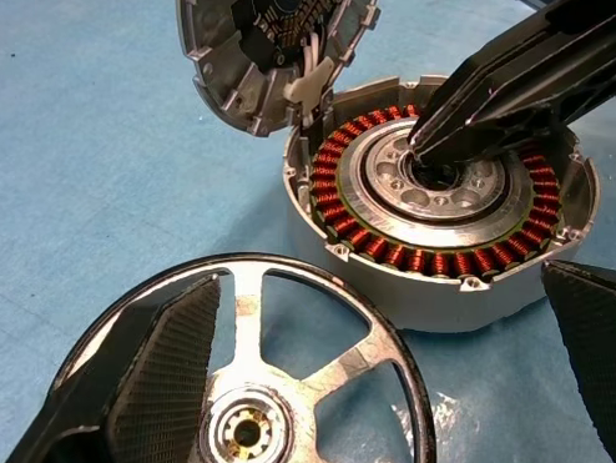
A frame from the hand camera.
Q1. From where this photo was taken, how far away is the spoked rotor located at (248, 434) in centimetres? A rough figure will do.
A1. 10 centimetres

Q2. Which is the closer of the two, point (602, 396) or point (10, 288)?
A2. point (602, 396)

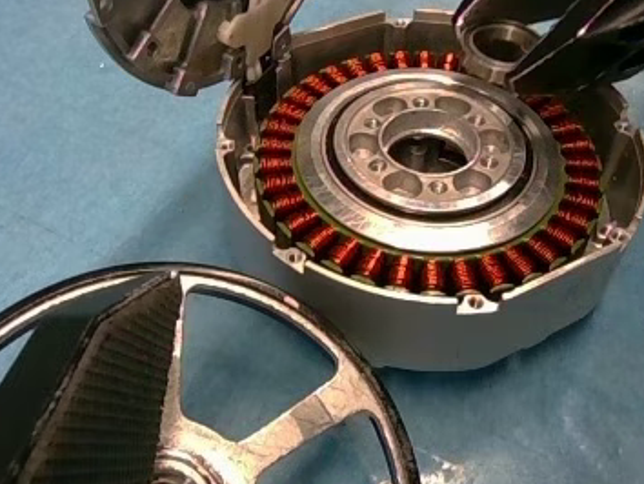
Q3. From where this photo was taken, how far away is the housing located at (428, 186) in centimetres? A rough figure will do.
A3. 14 centimetres

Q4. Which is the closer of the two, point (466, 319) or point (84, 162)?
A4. point (466, 319)

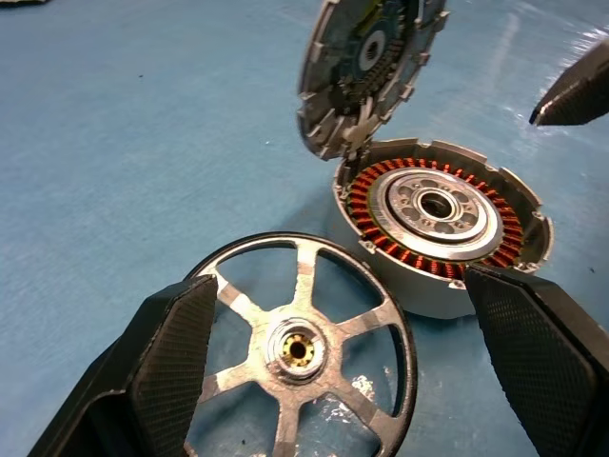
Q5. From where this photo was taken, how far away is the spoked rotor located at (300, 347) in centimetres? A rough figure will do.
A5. 11 centimetres

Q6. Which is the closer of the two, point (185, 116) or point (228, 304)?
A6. point (228, 304)

